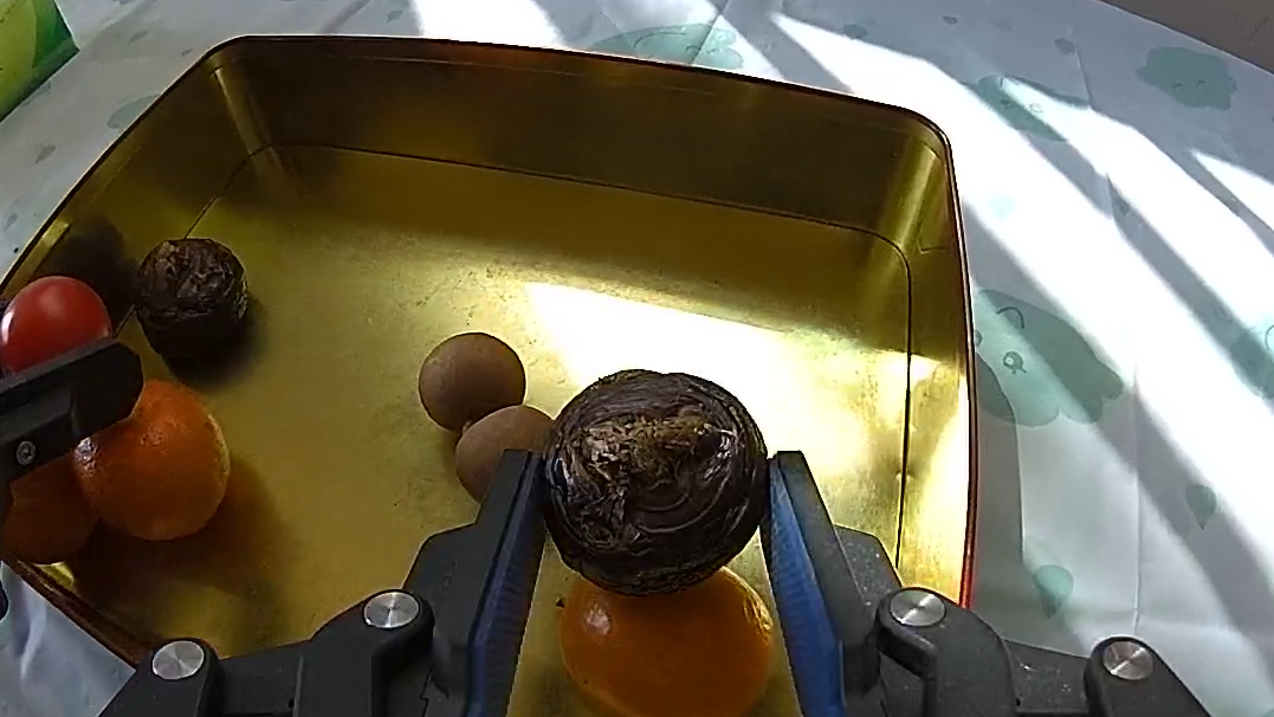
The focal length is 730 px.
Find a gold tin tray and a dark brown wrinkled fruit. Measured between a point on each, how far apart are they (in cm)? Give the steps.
Gold tin tray: pixel (763, 237), depth: about 21.6 cm
Dark brown wrinkled fruit: pixel (652, 462), depth: about 10.7 cm
Offset across the image: about 5.3 cm
Depth offset = 21.6 - 10.7 = 10.9 cm
Distance = sqrt(offset across the image^2 + depth offset^2) = sqrt(5.3^2 + 10.9^2) = 12.1 cm
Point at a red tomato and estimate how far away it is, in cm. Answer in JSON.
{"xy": [53, 317], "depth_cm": 11.8}
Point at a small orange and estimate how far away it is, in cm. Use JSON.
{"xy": [153, 472], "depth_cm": 13.2}
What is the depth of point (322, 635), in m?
0.07
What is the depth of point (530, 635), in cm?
14.2
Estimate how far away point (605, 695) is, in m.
0.12
